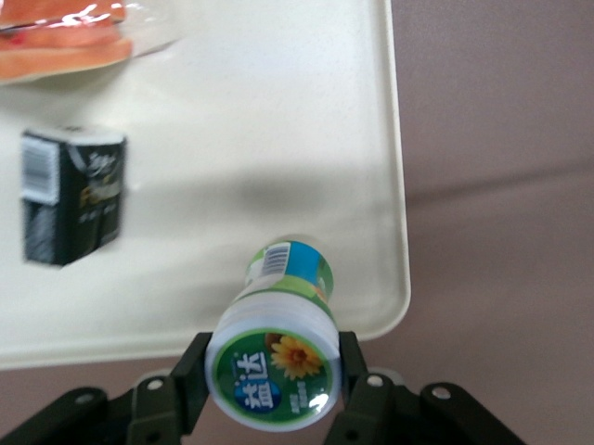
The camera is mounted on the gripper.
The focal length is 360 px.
Which has the lower depth value, the green gum at pixel <276, 348> or the tray at pixel <278, 111>?
green gum
Less than 4.2 inches between the lens and point <109, 69>? (Y/N)
N
depth of point <508, 396>
I need it in inches. Leave out the unit.
10.6
